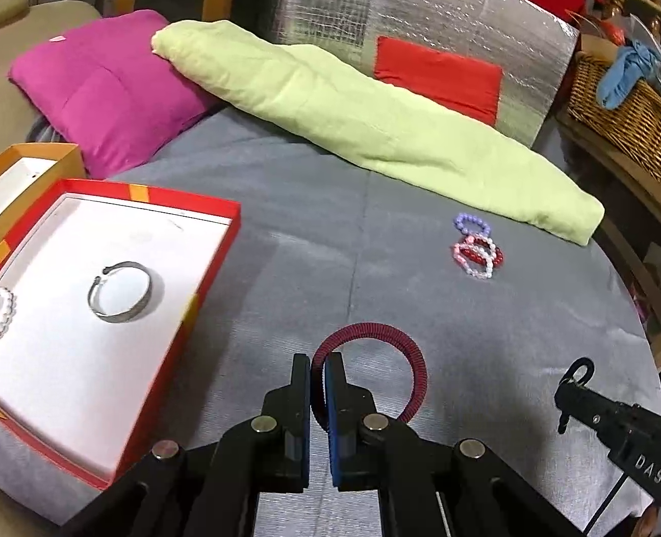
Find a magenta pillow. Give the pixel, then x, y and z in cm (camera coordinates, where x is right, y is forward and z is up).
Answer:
(108, 90), at (-32.0, 31.9, 26.9)

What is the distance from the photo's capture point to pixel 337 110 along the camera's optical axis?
0.419m

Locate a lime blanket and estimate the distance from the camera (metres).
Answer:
(363, 116), 0.426 metres

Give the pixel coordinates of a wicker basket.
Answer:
(629, 116)

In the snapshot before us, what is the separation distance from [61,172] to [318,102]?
36.9 cm

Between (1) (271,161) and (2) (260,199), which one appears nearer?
(2) (260,199)

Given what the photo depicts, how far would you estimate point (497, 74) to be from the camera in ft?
2.482

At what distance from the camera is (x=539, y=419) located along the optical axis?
0.716 ft

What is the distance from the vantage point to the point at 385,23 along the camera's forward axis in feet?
2.457

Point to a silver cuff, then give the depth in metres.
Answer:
[121, 291], 0.221 metres

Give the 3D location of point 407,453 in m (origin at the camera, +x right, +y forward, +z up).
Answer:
(0.019, 0.065, -0.044)

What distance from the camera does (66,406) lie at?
148 mm

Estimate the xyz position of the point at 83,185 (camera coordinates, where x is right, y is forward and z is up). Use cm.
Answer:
(-29.3, 28.0, 10.4)

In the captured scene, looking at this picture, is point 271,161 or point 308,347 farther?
point 271,161

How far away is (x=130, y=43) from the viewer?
1.135 feet

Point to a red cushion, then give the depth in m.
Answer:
[437,70], 0.768 m

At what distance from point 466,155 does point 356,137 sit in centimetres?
19.6

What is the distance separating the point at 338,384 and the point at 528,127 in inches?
44.98

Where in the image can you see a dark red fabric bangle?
(407, 355)

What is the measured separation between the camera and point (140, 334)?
0.202 m

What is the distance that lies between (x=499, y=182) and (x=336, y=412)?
53.1cm

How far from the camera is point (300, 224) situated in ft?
1.110

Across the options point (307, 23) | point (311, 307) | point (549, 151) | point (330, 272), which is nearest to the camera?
point (311, 307)
